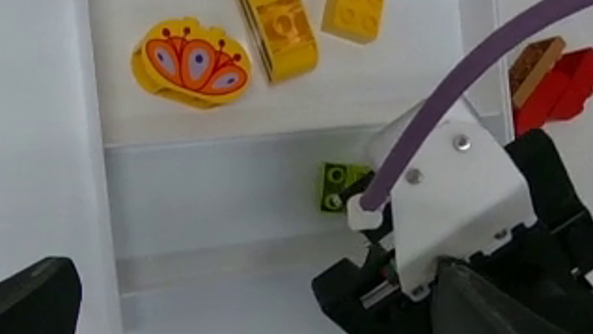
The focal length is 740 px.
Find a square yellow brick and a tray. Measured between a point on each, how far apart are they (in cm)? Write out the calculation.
Square yellow brick: at (353, 15), depth ≈ 45.2 cm
Tray: at (25, 142), depth ≈ 39.8 cm
Offset across the image ≈ 20.2 cm
Depth offset = 45.2 − 39.8 = 5.4 cm
Distance = √(offset across the image² + depth offset²) = √(20.2² + 5.4²) = 20.9 cm
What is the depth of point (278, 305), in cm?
45.3
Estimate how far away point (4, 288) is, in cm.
12.3
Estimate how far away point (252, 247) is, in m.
0.447
